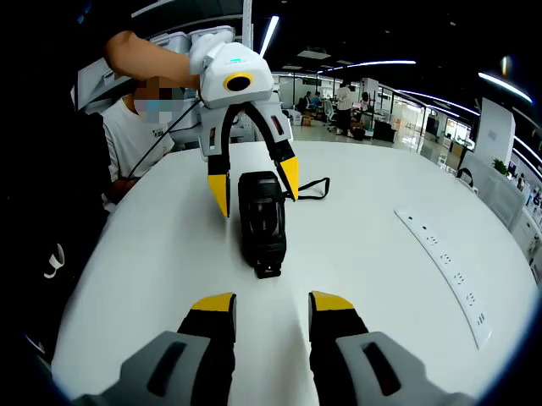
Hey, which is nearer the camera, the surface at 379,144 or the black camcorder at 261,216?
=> The black camcorder at 261,216
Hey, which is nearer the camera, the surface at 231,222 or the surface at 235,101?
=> The surface at 235,101
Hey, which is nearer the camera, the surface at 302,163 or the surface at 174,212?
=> The surface at 174,212
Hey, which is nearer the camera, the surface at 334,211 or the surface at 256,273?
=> The surface at 256,273
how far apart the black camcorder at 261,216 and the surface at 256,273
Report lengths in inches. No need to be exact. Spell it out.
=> Three inches
